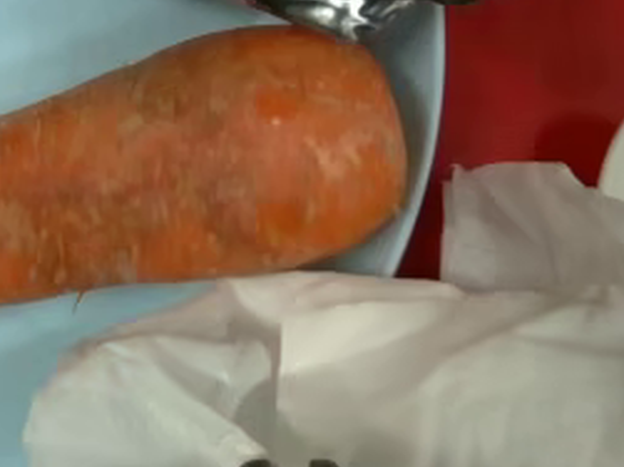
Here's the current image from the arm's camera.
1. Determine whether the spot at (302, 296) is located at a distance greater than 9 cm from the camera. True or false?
true
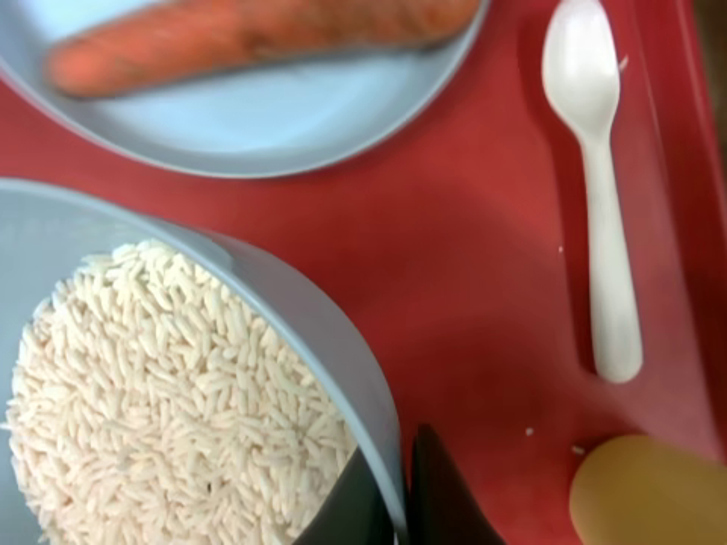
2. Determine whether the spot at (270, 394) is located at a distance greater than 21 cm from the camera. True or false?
false
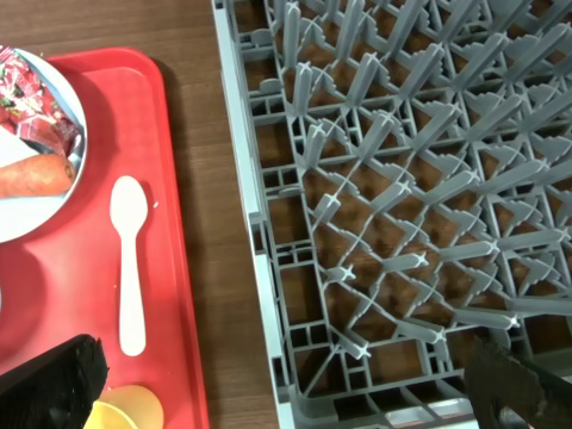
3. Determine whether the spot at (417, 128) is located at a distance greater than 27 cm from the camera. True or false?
true
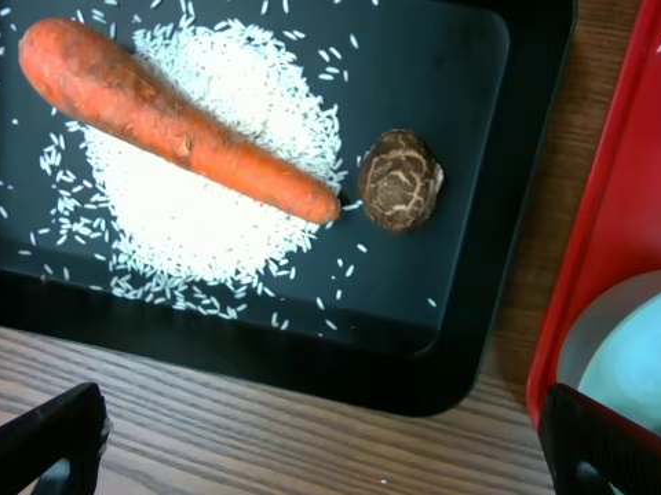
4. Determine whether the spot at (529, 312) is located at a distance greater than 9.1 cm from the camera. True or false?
true
